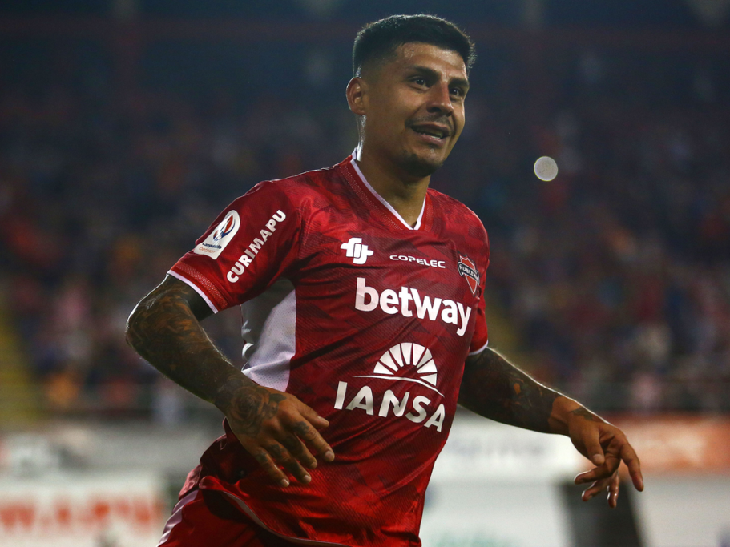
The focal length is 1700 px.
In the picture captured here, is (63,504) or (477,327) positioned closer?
(477,327)

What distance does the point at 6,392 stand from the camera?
15717 millimetres

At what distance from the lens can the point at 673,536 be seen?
16.2 meters

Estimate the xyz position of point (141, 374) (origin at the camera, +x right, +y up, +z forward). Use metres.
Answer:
(-2.42, -1.09, 18.45)

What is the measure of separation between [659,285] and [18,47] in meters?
17.4

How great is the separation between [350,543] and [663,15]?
34628 millimetres

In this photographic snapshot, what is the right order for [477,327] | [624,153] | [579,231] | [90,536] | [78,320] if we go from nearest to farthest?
[477,327] → [90,536] → [78,320] → [579,231] → [624,153]

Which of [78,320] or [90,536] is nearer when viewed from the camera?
[90,536]

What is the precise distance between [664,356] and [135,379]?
6278mm

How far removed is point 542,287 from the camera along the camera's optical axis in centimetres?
2344

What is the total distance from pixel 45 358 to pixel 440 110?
14.6 metres

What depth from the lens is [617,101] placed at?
115 ft

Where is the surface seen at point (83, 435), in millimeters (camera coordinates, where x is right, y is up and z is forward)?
(-2618, -1507, 15853)

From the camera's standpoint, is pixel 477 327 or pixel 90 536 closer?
pixel 477 327

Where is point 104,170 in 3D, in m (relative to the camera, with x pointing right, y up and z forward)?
(-4.32, 1.71, 28.25)

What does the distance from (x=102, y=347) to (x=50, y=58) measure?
16881mm

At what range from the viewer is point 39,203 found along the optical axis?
26.0 meters

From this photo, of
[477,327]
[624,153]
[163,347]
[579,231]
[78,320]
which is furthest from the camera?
[624,153]

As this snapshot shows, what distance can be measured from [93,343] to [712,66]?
21.1 meters

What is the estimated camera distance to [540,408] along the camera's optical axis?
18.9 feet

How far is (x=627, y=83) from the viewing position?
36.2 m

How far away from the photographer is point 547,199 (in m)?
28.5

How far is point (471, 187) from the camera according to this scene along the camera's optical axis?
94.2 ft
